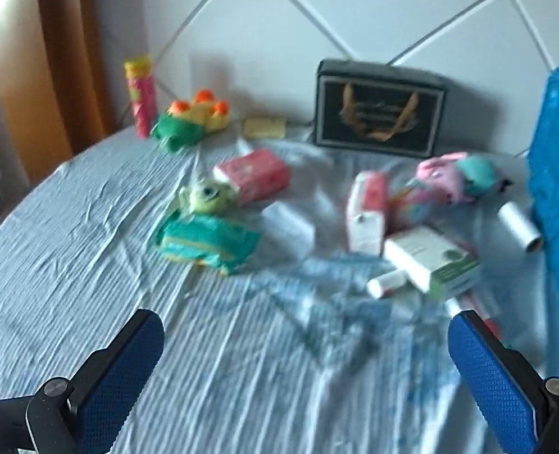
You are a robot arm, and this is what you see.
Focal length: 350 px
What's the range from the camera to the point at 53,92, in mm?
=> about 747 mm
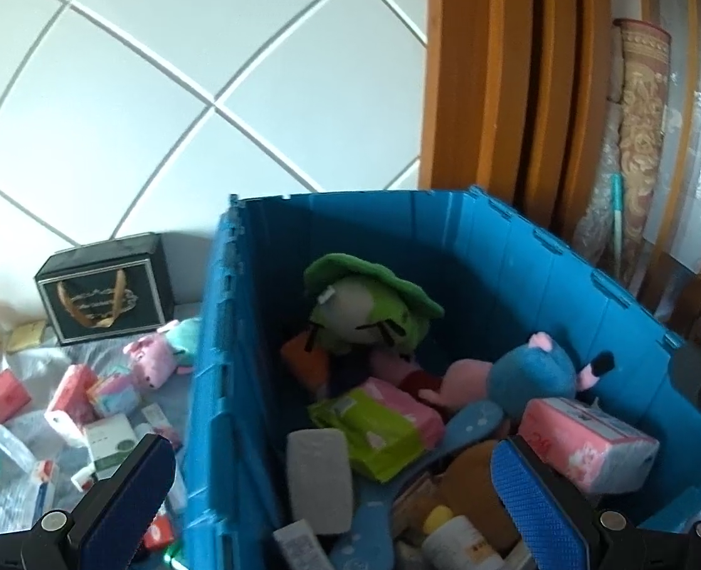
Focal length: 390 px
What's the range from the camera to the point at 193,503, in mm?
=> about 145 mm
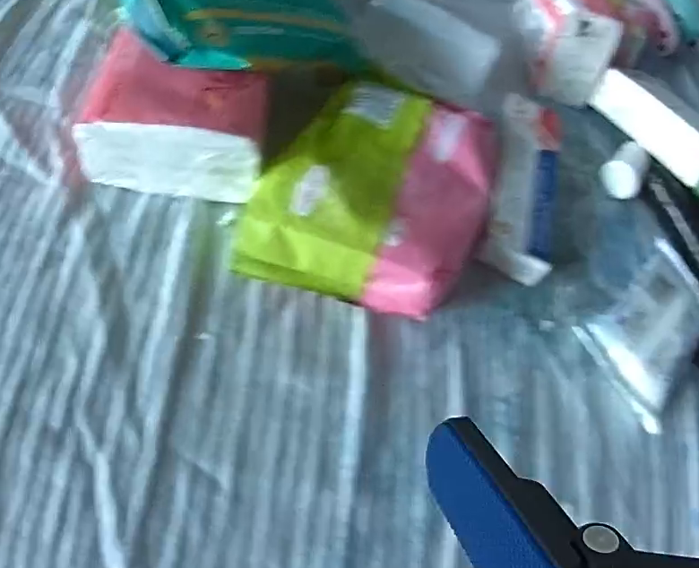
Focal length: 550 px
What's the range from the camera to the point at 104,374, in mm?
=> about 216 mm
